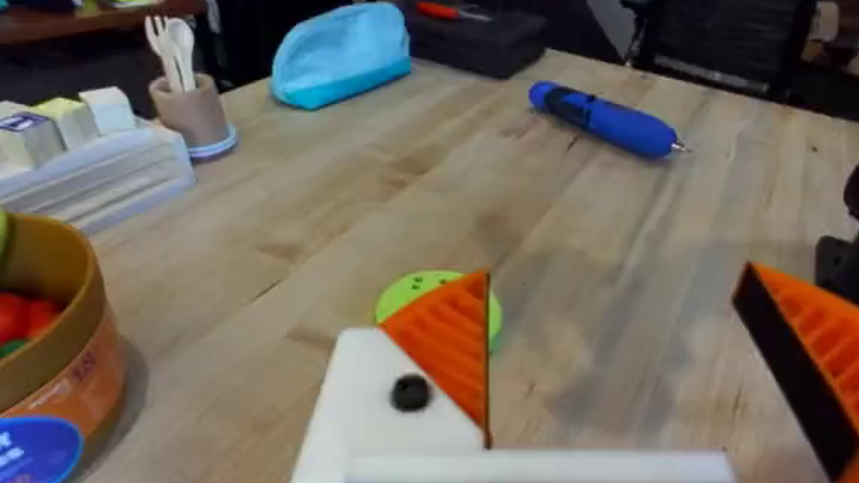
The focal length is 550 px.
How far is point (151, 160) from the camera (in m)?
0.488
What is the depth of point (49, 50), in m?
2.414
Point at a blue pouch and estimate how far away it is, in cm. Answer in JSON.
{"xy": [343, 50], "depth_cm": 70.0}
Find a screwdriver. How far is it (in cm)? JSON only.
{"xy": [628, 127], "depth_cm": 63.9}
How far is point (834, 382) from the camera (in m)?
0.123
